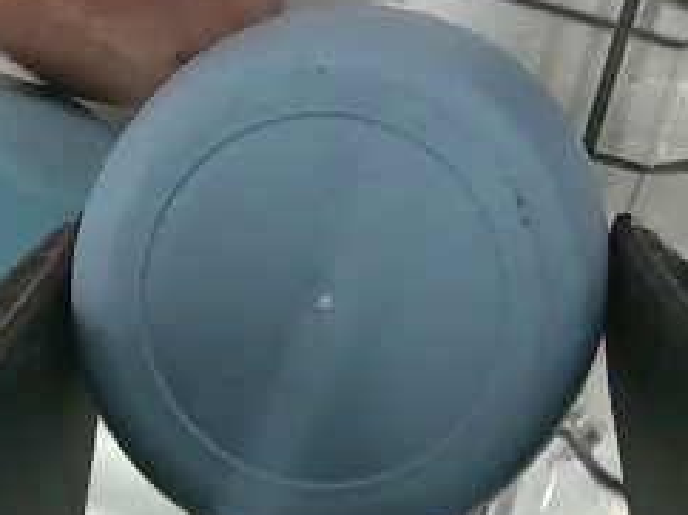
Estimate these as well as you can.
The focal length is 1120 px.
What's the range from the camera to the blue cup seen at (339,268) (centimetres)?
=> 11.1 centimetres.
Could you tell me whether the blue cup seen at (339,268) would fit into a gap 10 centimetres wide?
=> Yes.
